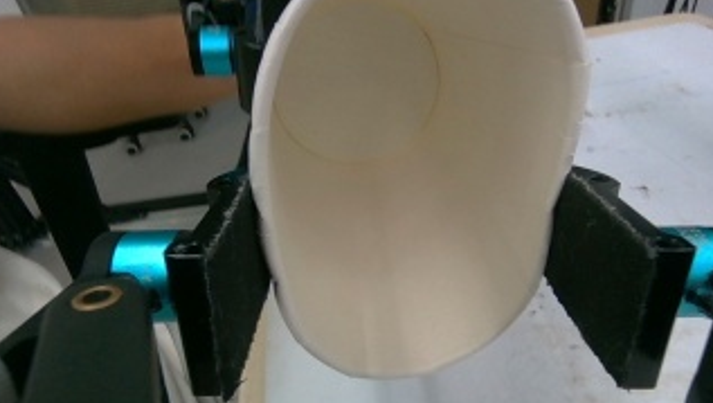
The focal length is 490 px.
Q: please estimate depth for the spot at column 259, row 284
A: 9.7 cm
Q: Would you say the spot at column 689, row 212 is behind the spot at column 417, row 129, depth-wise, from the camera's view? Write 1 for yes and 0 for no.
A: 1
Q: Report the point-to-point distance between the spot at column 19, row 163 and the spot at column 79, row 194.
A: 5.6 cm
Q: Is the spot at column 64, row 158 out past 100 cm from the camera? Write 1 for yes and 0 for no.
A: 0
